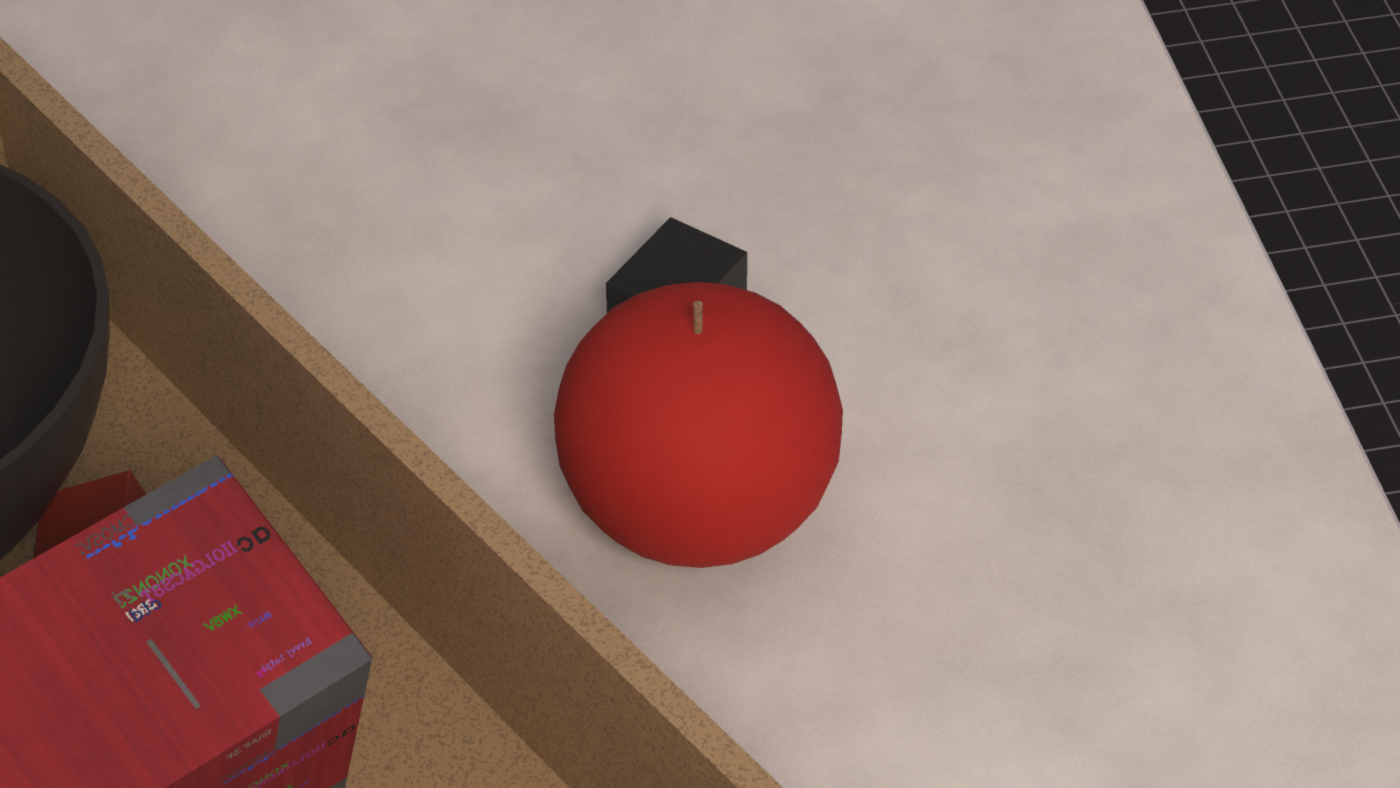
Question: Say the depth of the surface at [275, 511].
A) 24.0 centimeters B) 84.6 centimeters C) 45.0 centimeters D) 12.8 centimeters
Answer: B) 84.6 centimeters

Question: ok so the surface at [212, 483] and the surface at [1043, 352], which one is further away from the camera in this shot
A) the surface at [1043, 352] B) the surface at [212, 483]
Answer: A) the surface at [1043, 352]

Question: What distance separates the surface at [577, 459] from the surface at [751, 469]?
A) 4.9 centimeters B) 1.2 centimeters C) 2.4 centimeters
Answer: A) 4.9 centimeters

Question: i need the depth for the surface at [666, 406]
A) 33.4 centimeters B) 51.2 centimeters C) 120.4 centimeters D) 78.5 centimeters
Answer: D) 78.5 centimeters

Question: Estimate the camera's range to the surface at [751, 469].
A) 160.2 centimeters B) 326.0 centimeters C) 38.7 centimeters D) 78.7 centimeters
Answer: D) 78.7 centimeters

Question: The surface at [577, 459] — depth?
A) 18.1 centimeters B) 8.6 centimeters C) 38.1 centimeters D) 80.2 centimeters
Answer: D) 80.2 centimeters

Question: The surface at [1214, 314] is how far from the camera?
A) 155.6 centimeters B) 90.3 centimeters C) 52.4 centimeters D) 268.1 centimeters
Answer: B) 90.3 centimeters

